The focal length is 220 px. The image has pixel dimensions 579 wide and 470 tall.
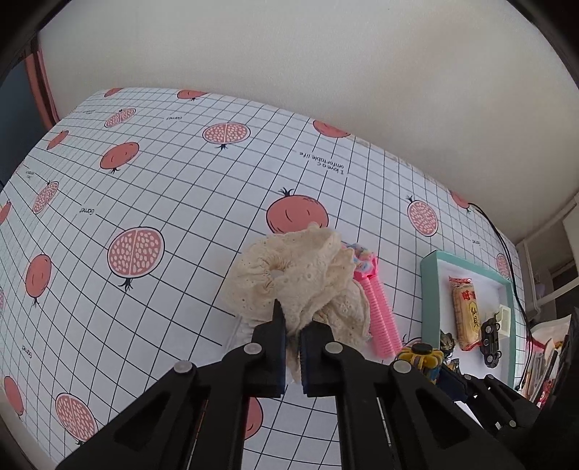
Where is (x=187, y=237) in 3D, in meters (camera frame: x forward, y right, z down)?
(0.202, -0.099, -0.012)

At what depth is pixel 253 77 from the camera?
326mm

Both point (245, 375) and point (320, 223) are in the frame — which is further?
point (320, 223)

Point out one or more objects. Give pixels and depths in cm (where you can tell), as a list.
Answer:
- spinner toy (420, 356): 12.2 cm
- bunched cream lace cloth (300, 278)

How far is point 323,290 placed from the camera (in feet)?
0.361

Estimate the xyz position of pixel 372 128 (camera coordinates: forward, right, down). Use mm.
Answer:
(360, 159, -233)

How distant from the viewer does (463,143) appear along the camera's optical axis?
0.983ft

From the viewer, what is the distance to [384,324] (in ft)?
0.589

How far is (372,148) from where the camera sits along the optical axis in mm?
322

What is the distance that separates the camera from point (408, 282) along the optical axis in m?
0.226

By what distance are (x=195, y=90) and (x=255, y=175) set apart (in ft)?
1.036

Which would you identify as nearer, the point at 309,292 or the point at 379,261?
the point at 309,292

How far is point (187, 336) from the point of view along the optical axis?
16.3 cm

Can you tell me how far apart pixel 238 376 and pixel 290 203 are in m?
0.201

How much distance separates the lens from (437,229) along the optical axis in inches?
10.89

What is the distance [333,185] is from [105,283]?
0.925 feet

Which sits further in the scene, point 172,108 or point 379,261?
point 172,108

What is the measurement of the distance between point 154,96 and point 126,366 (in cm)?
46.1
